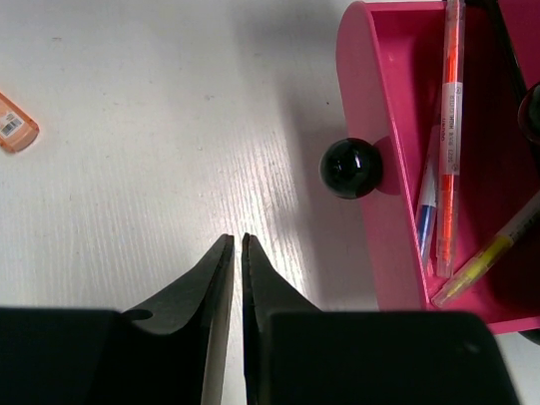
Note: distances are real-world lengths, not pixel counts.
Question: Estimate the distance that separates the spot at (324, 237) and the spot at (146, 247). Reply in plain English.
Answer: I'd say 12.5 cm.

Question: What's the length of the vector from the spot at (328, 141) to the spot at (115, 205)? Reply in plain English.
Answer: 16.3 cm or so.

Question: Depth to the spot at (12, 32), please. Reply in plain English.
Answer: That's 28.2 cm.

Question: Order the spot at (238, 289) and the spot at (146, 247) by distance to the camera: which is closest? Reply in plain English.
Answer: The spot at (238, 289) is nearer.

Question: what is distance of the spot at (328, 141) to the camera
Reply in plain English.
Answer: Depth: 30.0 cm.

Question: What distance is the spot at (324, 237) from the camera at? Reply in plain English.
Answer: Estimated at 28.3 cm.

